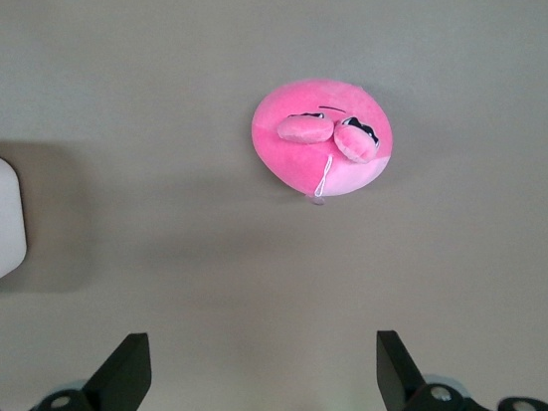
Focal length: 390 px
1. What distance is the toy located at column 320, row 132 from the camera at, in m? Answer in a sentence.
The toy located at column 320, row 132 appears at a camera distance of 0.414 m.
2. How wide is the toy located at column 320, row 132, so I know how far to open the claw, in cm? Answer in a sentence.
The toy located at column 320, row 132 has a width of 17.3 cm.
